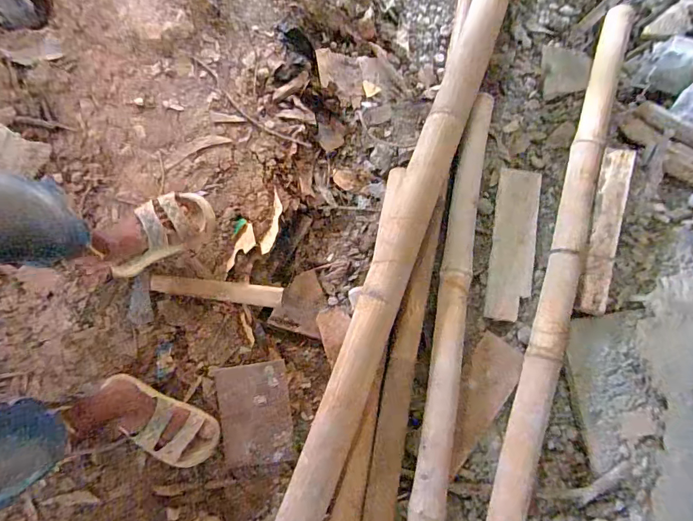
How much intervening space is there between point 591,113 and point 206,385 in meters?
1.099

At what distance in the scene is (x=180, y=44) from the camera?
1.036 metres

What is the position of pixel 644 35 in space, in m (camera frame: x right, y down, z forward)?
(0.861, -0.650, 1.184)

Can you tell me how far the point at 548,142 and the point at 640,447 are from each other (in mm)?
703

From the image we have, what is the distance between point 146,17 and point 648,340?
138.7 centimetres

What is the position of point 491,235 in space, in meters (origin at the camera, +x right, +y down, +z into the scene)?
(0.340, -0.058, 0.959)

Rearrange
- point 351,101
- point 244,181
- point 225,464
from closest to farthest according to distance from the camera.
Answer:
point 225,464, point 244,181, point 351,101

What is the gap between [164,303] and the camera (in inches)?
34.92

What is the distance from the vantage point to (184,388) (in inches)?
33.87

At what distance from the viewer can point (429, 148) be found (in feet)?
2.859

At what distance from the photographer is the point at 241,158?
978mm

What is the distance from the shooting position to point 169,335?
88.3 cm

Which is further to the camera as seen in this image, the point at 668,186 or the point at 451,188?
the point at 668,186

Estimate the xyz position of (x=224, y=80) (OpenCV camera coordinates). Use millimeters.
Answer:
(-309, -456, 1029)

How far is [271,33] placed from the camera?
1.062 m

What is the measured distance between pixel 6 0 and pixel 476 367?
145.0cm

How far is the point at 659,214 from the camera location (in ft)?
3.188

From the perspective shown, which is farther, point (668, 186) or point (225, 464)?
point (668, 186)

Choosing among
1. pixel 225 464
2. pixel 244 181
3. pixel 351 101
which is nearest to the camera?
pixel 225 464

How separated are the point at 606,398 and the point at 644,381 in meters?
0.084

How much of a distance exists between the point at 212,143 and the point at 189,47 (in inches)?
10.91

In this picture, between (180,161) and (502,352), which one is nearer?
(502,352)

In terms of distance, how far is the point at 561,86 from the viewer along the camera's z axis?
109.7 cm
